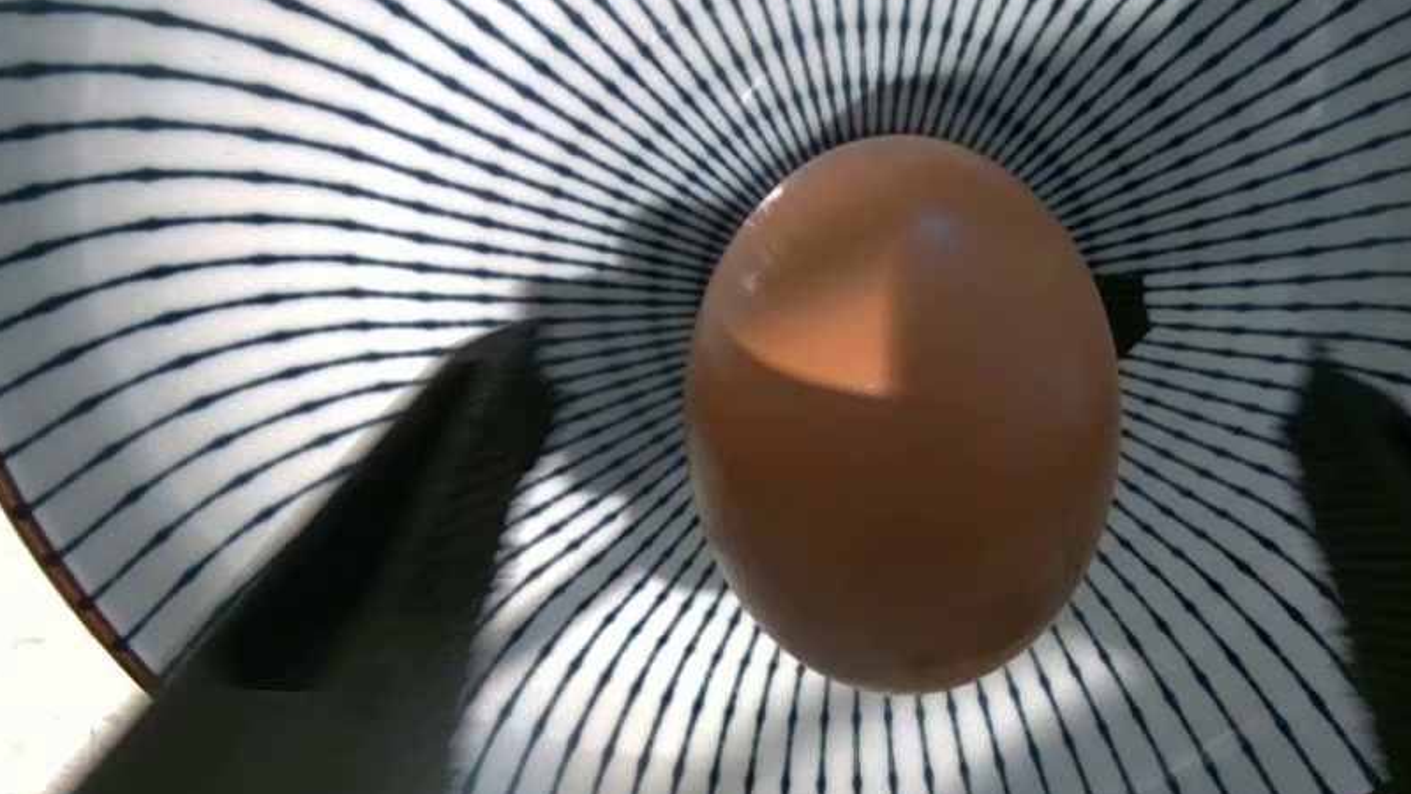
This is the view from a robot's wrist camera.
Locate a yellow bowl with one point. Not in this picture
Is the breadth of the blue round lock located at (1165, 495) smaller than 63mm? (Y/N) Not in this picture
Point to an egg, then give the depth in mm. (902, 411), 97mm
